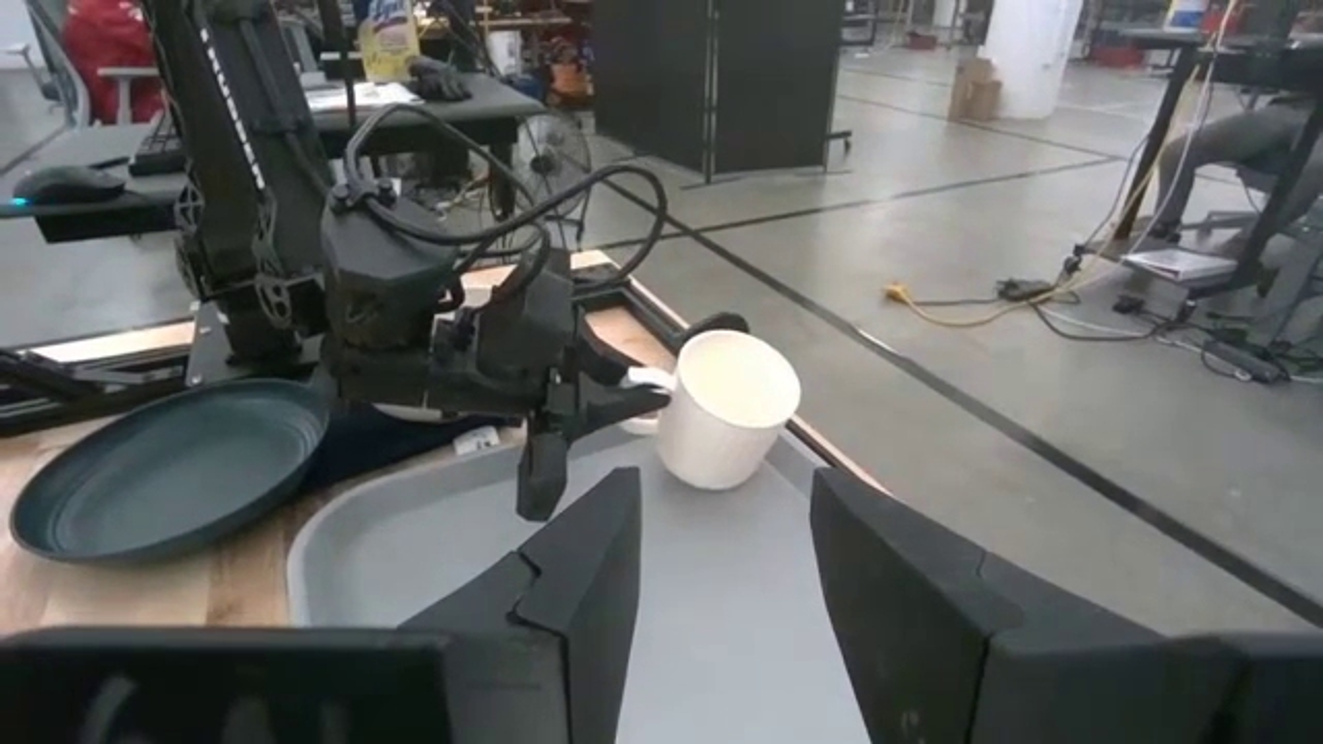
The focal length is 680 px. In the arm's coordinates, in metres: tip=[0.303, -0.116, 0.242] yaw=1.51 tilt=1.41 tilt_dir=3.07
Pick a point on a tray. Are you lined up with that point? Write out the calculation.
Tray: at (703, 618)
Going straight down, the gripper lands: below the picture
Offset right in the picture ≈ 0.022 m
Offset up in the picture ≈ 0.191 m
Picture right, in the arm's axes = (cos(yaw), sin(yaw)) = (cos(1.51), sin(1.51)) = (0.061, 0.998)
Picture up, in the arm's axes = (-sin(yaw), cos(yaw)) = (-0.998, 0.061)
Move = offset right × picture right + offset up × picture up = 0.022 × (0.061, 0.998) + 0.191 × (-0.998, 0.061) = (-0.189, 0.034) m
Goal = tip + move = (0.303, -0.116) + (-0.189, 0.034) = (0.114, -0.082) m
Length of the move = √((-0.189)² + 0.034²) = 0.192 m
Lined up (within 0.02 m)? 0.192 ≥ 0.02, so no
